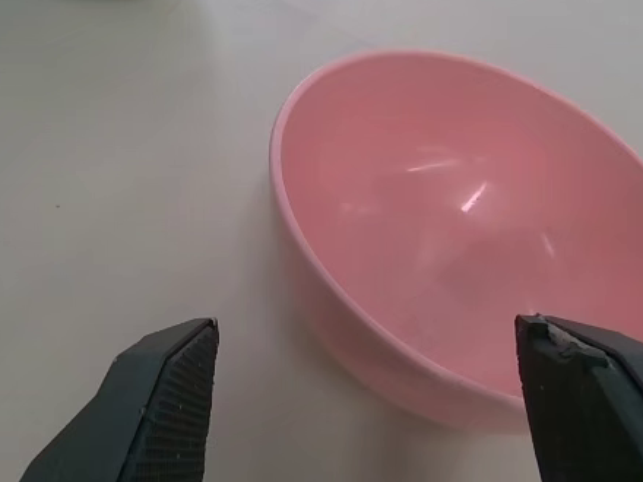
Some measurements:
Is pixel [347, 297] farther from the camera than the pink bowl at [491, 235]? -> No
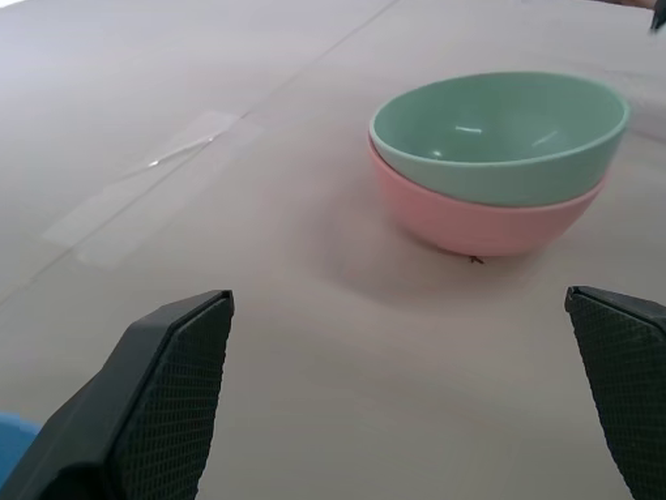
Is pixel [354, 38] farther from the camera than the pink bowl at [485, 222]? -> Yes
